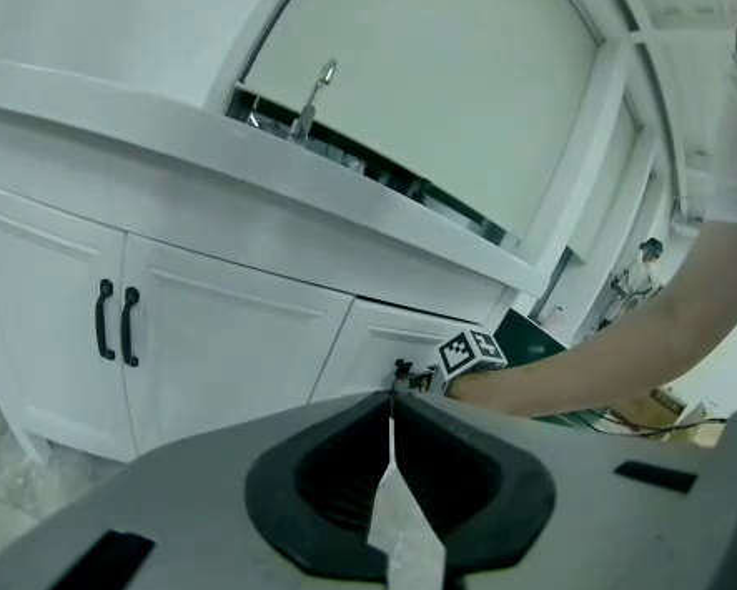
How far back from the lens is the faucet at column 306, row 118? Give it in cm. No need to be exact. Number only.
47
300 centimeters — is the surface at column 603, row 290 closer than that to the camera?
yes
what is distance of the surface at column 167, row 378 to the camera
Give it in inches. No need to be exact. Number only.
12
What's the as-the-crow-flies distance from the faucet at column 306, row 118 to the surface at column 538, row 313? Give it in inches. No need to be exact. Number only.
90
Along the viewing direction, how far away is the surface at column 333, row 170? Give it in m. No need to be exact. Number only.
0.22
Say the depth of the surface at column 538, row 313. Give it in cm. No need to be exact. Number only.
196
